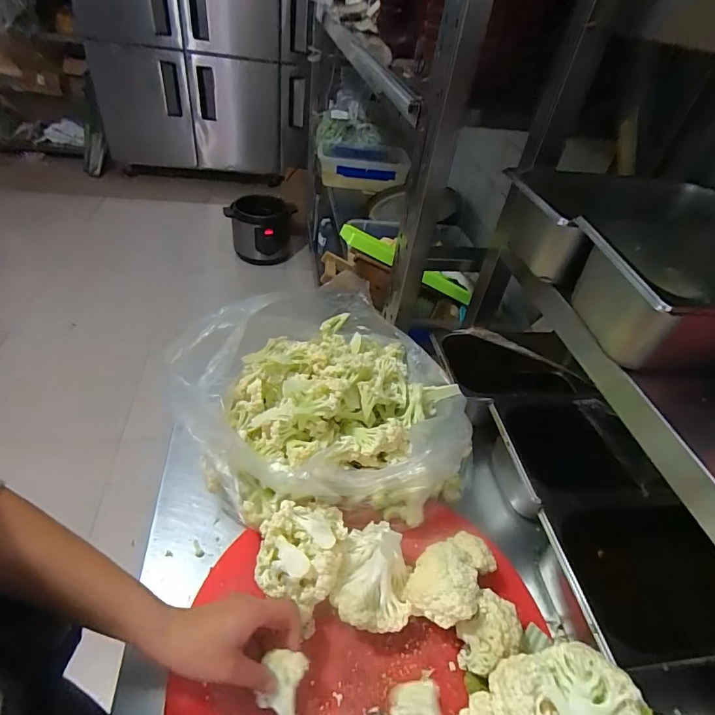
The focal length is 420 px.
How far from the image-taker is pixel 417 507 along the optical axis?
1.816 ft

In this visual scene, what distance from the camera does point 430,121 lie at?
23.50 inches

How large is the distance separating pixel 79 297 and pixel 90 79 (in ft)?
3.713

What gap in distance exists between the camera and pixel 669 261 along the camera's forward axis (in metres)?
0.491

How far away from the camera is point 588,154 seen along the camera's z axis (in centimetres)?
67.5

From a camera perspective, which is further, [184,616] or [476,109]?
[476,109]

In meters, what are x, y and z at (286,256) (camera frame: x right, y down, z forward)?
(-0.375, -0.535, 2.245)

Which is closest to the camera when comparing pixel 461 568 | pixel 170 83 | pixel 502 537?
pixel 461 568

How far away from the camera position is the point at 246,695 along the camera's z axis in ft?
1.370

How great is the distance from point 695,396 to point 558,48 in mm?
446

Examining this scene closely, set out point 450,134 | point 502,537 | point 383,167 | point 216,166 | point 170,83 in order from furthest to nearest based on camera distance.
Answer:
point 216,166 → point 170,83 → point 383,167 → point 450,134 → point 502,537

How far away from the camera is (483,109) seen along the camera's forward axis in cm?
62.9

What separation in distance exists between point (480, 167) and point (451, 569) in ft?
3.519

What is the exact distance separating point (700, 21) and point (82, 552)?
2.716 ft

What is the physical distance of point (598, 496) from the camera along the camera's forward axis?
21.32 inches

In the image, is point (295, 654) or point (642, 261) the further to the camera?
point (642, 261)

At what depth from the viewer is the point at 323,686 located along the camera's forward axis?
1.415 ft

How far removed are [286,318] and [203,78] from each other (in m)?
2.157

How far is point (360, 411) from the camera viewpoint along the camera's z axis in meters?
0.593

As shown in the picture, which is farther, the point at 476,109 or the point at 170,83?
the point at 170,83

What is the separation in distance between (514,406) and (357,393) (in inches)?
9.71

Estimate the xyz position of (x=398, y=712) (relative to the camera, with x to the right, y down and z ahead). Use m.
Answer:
(0.039, 0.344, 0.409)

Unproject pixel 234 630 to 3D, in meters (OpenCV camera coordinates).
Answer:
(-0.109, 0.242, 0.376)
